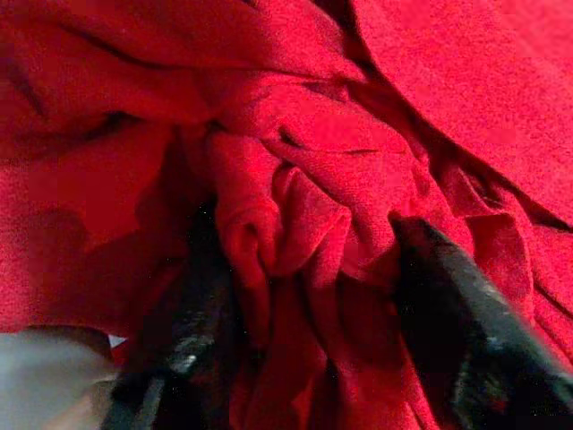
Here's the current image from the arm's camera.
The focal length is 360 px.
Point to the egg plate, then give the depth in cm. I'd need a view that shows the egg plate, and this one doesn't.
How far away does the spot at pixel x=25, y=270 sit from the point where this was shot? 8.5 centimeters
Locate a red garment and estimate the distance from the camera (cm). x=295, y=179, 7.6 centimeters
